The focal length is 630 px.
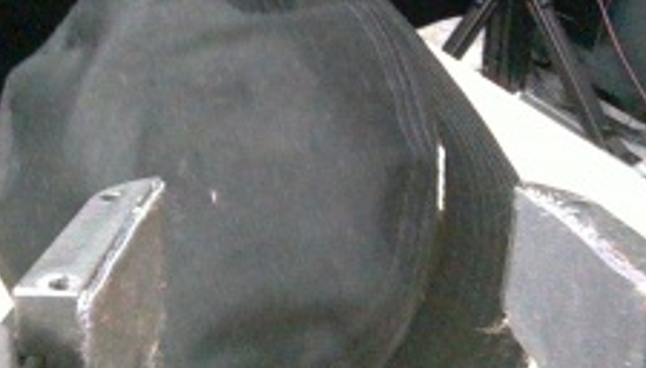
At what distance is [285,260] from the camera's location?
0.592ft

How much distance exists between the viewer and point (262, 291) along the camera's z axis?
178 mm

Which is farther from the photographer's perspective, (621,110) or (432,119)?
(621,110)

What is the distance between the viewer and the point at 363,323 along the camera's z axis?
18.8cm

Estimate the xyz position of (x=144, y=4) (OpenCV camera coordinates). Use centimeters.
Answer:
(-5.4, -5.5, 18.5)

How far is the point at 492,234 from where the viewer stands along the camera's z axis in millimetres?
284

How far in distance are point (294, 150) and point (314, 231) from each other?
0.95 inches

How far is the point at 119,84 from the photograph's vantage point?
0.180m

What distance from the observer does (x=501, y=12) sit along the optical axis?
143.5 centimetres

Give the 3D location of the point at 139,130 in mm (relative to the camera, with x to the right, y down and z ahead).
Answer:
(-54, -16, 179)

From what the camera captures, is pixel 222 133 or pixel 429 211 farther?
pixel 429 211

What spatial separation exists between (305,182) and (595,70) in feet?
4.735

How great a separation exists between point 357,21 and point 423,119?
3.8 cm

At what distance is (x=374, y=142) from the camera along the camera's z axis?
190 millimetres

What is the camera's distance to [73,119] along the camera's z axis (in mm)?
185

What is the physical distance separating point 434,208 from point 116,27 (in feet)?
0.377

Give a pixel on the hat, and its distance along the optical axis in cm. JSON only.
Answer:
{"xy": [271, 219], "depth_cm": 18.0}
